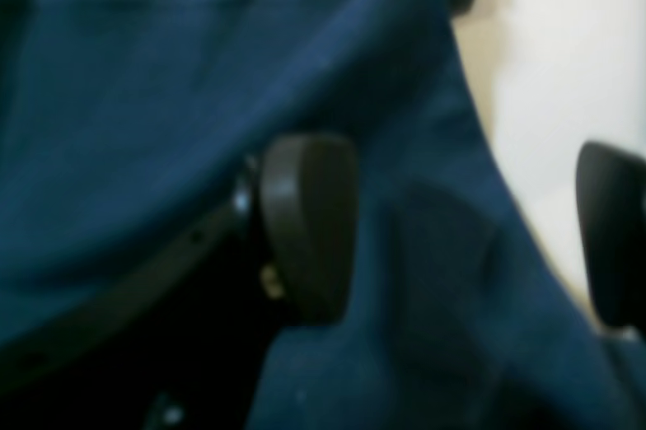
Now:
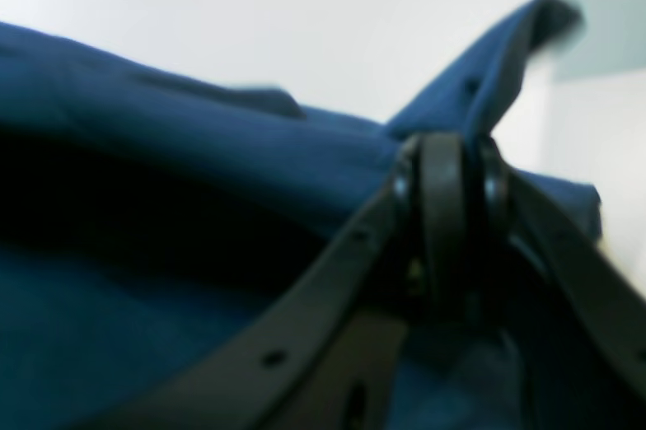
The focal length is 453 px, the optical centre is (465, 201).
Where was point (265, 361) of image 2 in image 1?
on the gripper
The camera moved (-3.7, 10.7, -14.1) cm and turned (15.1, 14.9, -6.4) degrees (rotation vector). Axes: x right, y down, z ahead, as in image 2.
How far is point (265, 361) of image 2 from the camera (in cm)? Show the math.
In image 1: it moves with the camera, so can't triangulate
Depth by eye ≈ 5.6 cm
